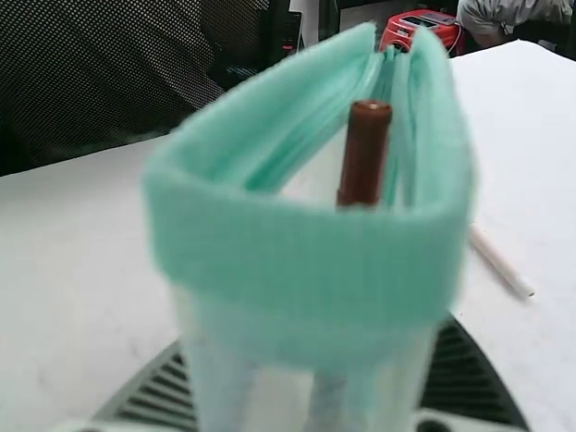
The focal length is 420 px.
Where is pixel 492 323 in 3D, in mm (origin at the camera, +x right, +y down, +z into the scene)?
(139, 73, 286)

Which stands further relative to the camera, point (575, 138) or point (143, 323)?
point (575, 138)

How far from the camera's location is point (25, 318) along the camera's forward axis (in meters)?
0.283

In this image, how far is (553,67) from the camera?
60.4cm

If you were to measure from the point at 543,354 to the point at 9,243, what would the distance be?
1.324 feet

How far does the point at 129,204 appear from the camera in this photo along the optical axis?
0.364 metres

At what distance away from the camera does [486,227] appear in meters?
0.363

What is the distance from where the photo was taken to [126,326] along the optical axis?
0.885 ft

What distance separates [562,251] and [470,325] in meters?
0.121

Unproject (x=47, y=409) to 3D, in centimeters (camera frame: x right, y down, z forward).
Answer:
(-13.5, 10.9, 23.3)

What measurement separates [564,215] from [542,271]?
82mm

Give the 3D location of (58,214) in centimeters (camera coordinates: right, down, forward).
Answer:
(-19.9, -0.2, 36.4)

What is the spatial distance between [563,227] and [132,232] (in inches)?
14.28

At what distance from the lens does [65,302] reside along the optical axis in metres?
0.291

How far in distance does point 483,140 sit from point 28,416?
1.555ft

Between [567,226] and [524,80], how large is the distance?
0.991 ft

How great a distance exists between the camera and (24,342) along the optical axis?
269 mm

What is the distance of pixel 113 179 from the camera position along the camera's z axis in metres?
0.393

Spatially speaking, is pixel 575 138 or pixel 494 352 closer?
pixel 494 352

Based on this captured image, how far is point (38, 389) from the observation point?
24.3cm

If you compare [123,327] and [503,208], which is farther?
[503,208]
